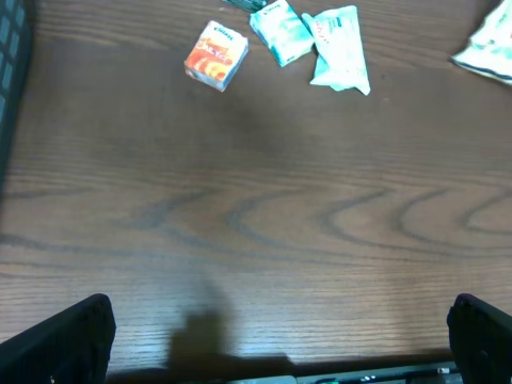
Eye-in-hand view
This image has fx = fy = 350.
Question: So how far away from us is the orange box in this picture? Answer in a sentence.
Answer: The z-distance from the camera to the orange box is 17 inches.

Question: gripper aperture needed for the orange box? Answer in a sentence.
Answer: Measured across, the orange box comes to 2 inches.

